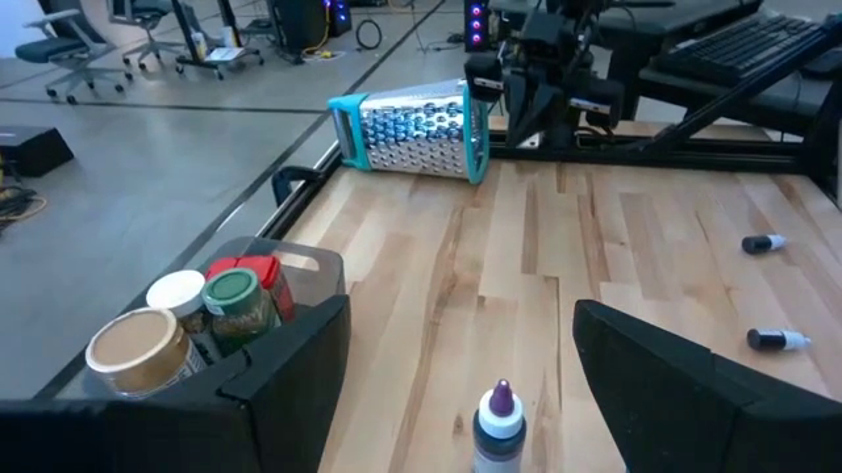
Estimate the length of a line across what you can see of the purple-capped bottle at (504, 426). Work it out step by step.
Real size ≈ 3.2 cm
Edge pixels: (474, 425), (525, 427)
Size in pixels = √((525 − 474)² + (427 − 425)²) = 51 px
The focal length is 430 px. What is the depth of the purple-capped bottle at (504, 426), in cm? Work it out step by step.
Depth = focal length × real size / size in pixels = 430 × 3.2 / 51 = 27.0 cm
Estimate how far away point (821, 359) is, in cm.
38.8
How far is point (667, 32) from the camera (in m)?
0.81
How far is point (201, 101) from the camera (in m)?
3.44
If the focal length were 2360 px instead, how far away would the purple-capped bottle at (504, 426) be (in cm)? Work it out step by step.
Depth = focal length × real size / size in pixels = 2360 × 3.2 / 51 = 148.1 cm
